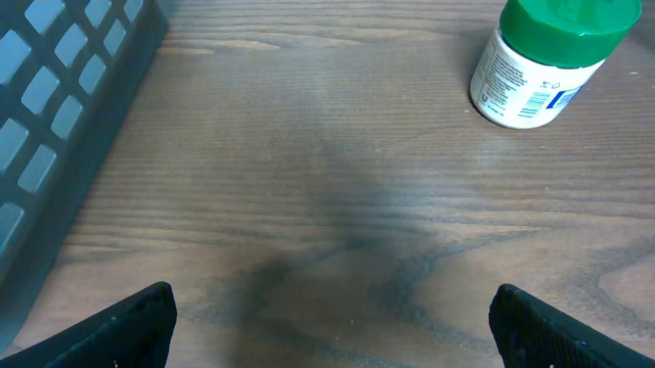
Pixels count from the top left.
For the TCP to aim directly at the bottle, the required in-plane correction is 12.3 cm to the right and 6.6 cm up.
The gripper's remaining advance to be level with the bottle is 12.5 cm.
